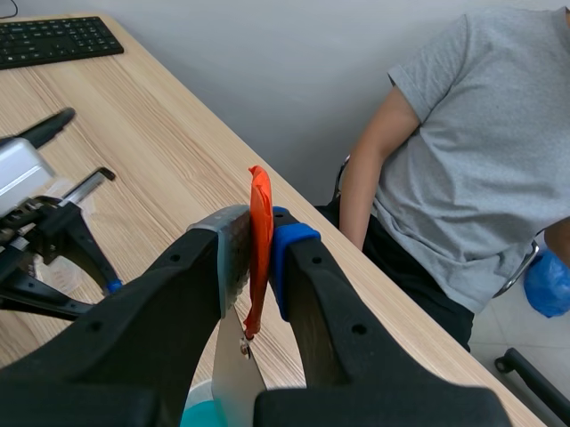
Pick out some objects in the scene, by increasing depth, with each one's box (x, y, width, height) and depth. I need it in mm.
black keyboard: [0, 17, 124, 52]; 608 mm
chair: [333, 156, 237, 270]; 1288 mm
blue plastic bag: [524, 250, 46, 68]; 1534 mm

